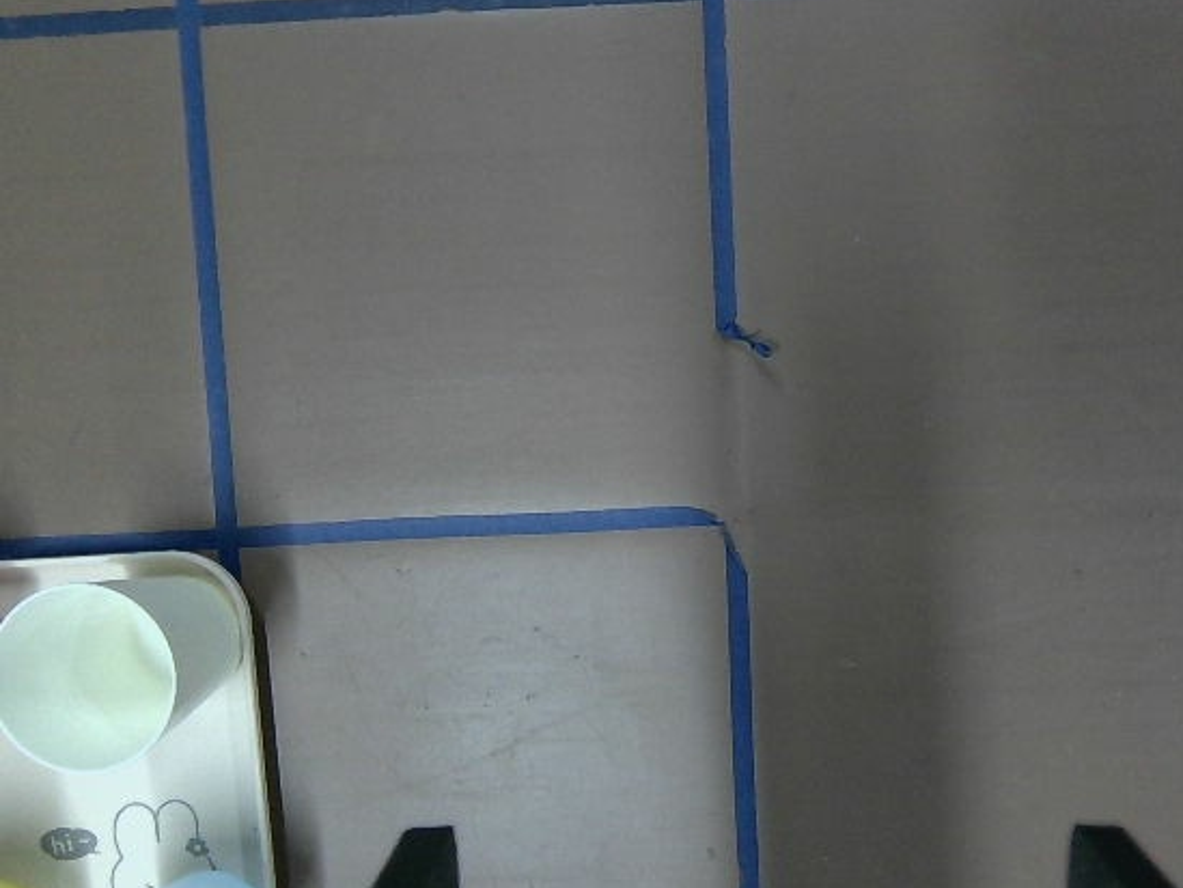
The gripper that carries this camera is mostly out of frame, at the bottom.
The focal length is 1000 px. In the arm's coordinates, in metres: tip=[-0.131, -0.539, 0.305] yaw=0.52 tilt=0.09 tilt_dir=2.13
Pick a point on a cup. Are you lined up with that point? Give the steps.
Cup: pixel (108, 664)
Where the gripper would land: (730, 591)
Gap right in the picture: about -0.298 m
Gap up in the picture: about -0.030 m
Picture right, in the arm's axes = (cos(yaw), sin(yaw)) = (cos(0.52), sin(0.52)) = (0.868, 0.497)
Picture up, in the arm's axes = (-sin(yaw), cos(yaw)) = (-0.497, 0.868)
Move = gap right * picture right + gap up * picture up = -0.298 * (0.868, 0.497) + (-0.030) * (-0.497, 0.868) = (-0.244, -0.174) m
New position = tip + move = (-0.131, -0.539) + (-0.244, -0.174) = (-0.375, -0.713) m
Distance to move = sqrt((-0.244)^2 + (-0.174)^2) = 0.300 m
Lined up (within 0.02 m)? 0.300 >= 0.02, so no
